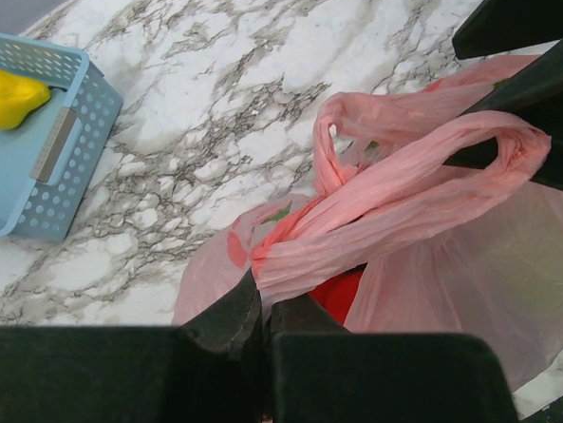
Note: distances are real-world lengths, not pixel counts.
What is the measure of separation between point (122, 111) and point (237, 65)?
0.156m

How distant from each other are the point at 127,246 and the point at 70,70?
0.719ft

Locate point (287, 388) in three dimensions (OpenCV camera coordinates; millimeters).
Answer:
(0, 14, 30)

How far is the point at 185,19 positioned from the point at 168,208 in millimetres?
252

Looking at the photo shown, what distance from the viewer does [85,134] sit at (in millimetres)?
424

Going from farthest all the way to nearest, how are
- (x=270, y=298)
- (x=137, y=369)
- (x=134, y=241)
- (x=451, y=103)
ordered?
(x=134, y=241) → (x=451, y=103) → (x=270, y=298) → (x=137, y=369)

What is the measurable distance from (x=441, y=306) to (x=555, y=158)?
0.141 meters

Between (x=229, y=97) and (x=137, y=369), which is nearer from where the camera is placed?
(x=137, y=369)

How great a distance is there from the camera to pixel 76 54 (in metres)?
0.398

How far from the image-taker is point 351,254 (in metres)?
0.110

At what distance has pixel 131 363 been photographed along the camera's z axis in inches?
1.24

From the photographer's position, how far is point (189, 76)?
0.463 metres

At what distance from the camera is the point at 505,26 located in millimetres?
163

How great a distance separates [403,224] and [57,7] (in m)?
0.626

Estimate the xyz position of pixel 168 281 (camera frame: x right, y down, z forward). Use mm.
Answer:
(-123, 77, 406)

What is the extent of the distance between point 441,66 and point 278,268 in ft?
1.264

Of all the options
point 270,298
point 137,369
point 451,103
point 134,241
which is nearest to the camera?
point 137,369

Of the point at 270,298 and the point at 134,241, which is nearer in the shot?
the point at 270,298

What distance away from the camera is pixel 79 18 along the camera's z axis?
522mm

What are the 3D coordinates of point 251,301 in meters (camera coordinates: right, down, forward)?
(-0.008, 0.023, 0.096)

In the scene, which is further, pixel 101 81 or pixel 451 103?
pixel 101 81

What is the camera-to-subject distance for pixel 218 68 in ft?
1.500

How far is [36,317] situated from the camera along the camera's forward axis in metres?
0.426
